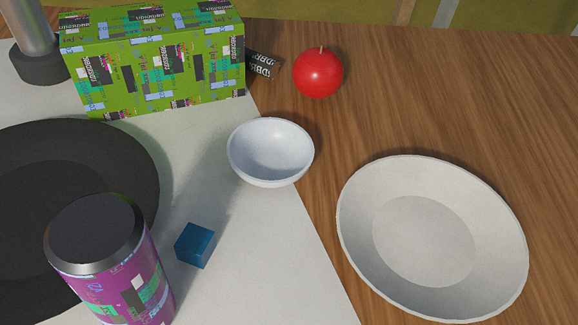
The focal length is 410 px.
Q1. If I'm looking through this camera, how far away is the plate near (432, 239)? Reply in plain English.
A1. 15.2 inches or so.

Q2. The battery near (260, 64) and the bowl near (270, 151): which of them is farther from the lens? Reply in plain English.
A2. The battery sits farther back.

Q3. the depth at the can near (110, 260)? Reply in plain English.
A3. I'd say 8.5 inches.

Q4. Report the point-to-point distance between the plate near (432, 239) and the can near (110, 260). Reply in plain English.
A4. Best guess: 11.3 inches.

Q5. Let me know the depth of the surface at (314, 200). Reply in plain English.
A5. I'd estimate 16.2 inches.

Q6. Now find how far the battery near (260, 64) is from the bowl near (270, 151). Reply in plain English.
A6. About 5.2 inches.

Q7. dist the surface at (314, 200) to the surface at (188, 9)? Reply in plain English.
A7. That's roughly 9.7 inches.

